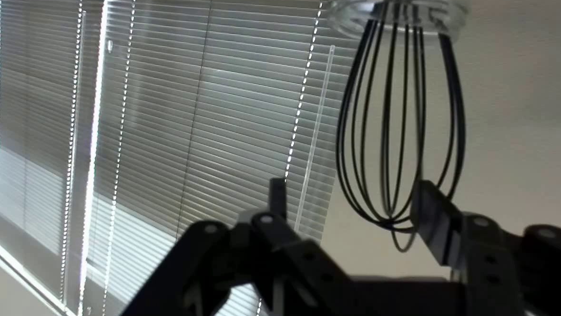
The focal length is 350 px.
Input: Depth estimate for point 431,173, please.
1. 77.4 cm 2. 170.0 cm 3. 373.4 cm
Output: 1
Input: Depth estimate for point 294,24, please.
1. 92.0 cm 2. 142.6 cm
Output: 1
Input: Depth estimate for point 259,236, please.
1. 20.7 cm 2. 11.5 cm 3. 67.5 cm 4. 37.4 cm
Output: 2
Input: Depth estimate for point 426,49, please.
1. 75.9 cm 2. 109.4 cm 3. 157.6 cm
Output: 1
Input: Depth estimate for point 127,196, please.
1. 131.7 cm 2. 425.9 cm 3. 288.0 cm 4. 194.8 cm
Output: 1
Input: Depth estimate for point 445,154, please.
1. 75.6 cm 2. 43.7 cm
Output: 1
